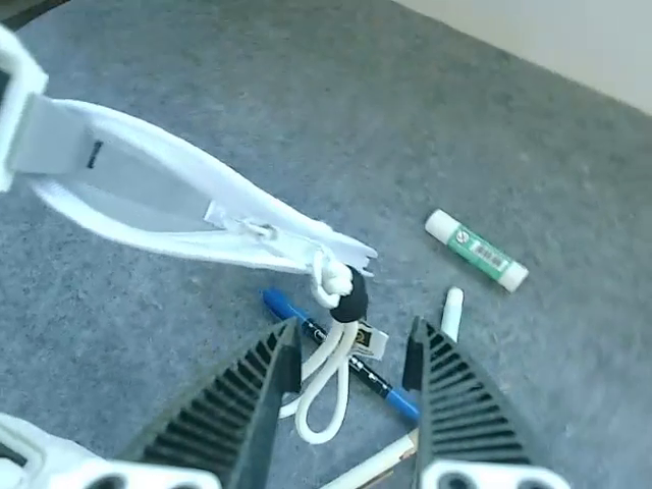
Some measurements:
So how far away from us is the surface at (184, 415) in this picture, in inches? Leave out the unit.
3.5
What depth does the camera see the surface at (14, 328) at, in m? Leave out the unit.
0.340
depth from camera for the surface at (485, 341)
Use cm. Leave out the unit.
31.6
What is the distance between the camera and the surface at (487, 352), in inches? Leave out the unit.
12.3
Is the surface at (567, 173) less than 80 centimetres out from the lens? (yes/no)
yes
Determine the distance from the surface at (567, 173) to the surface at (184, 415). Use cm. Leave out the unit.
38.6
